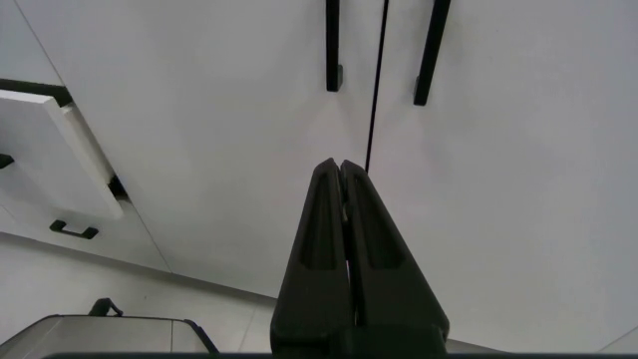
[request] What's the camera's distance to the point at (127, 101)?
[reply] 39.9 cm
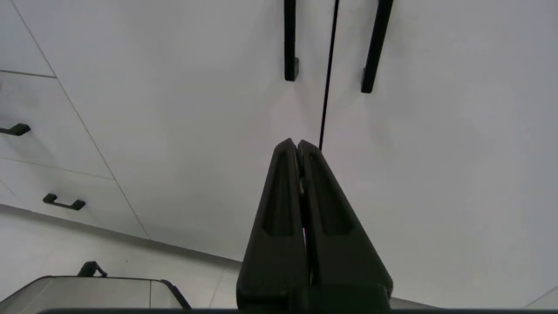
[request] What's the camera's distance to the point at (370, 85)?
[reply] 27.7 cm
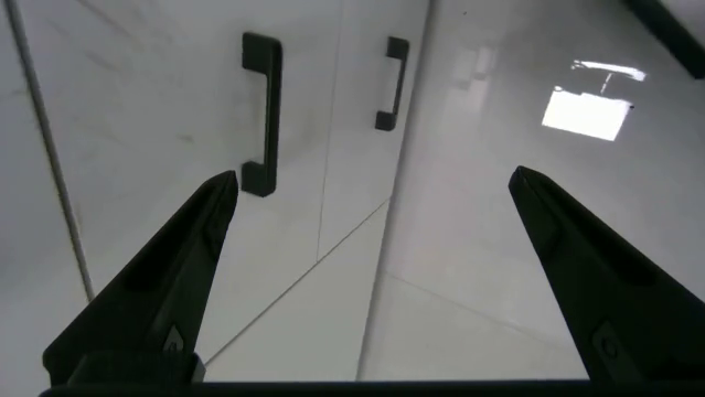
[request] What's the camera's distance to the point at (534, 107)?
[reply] 53.2 cm
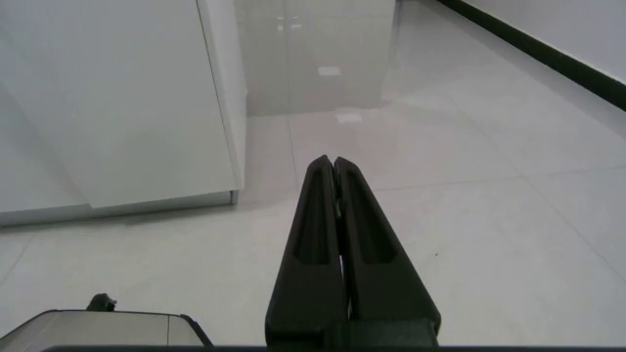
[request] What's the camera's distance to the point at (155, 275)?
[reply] 81.4 cm
